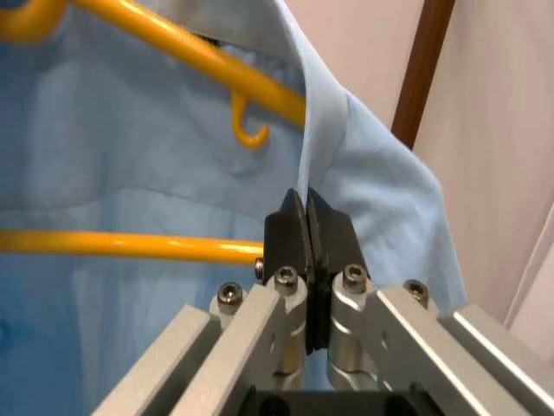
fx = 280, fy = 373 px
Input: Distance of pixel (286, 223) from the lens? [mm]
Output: around 117 millimetres
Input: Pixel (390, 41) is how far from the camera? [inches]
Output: around 23 inches
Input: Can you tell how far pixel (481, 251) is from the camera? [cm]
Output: around 67 centimetres
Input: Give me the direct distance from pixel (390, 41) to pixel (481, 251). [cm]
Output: around 44 centimetres
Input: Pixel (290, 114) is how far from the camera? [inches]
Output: around 6 inches
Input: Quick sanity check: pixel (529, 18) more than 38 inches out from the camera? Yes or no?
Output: no
